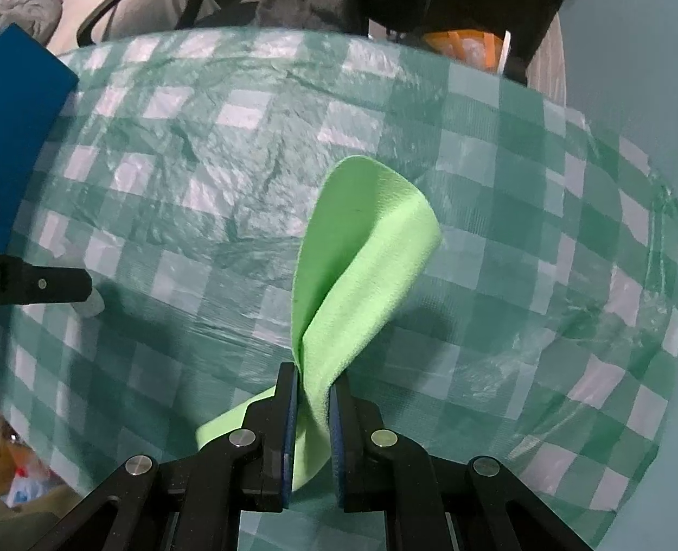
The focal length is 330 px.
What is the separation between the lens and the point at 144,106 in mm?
201

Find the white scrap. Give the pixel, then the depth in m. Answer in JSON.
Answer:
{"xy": [93, 305], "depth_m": 0.166}

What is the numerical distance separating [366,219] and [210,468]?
0.294 ft

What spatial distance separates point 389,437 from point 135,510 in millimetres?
61

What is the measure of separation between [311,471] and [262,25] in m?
0.630

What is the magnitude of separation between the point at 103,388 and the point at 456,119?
0.285 metres

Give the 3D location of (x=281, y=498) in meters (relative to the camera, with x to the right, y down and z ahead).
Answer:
(-0.011, 0.048, 0.060)

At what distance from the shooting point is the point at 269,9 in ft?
1.448

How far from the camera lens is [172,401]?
0.168m

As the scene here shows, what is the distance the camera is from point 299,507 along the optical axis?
15.3 centimetres

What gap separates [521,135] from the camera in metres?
0.177

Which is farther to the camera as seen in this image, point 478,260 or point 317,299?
point 478,260

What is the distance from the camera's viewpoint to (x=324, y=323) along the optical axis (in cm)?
11.1

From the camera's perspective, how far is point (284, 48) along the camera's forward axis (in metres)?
0.198

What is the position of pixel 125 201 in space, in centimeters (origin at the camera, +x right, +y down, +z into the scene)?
(-14.3, -5.2, 19.0)

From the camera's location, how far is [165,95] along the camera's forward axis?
201 millimetres

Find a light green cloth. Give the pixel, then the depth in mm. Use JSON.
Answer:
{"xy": [363, 259], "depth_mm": 110}

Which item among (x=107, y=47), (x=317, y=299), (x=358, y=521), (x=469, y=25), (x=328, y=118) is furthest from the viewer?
(x=469, y=25)

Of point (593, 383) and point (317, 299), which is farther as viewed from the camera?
point (593, 383)
